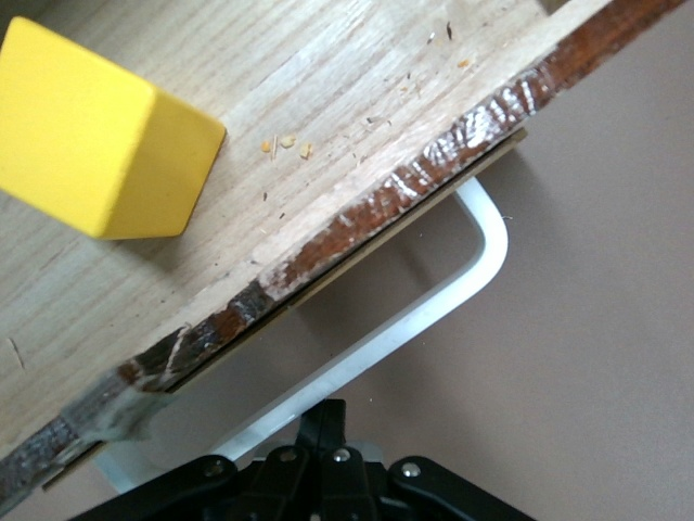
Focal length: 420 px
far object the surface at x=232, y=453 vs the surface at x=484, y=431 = surface at x=484, y=431
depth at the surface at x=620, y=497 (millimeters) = 266
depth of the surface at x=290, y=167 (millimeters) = 165
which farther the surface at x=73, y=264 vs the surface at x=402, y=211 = surface at x=73, y=264
